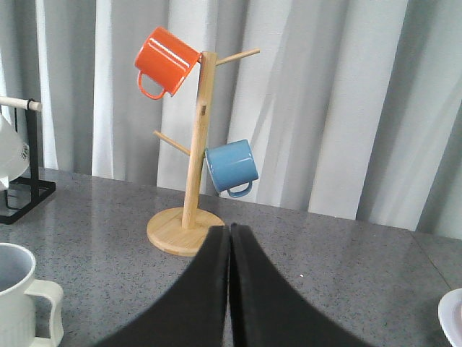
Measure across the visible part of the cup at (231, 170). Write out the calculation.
True size ~ 6.6 cm
Edges: (212, 176), (254, 164)
Size in the image = sqrt((254 - 212)**2 + (176 - 164)**2) = 44 px
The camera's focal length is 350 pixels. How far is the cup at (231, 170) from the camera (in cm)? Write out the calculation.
Distance = focal length * true size / size in the image = 350 * 6.6 / 44 = 52.5 cm
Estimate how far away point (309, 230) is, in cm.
64.7
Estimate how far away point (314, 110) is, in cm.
66.9
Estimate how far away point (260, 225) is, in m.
0.641
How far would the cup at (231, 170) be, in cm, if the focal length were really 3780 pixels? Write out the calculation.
Distance = focal length * true size / size in the image = 3780 * 6.6 / 44 = 567.0 cm
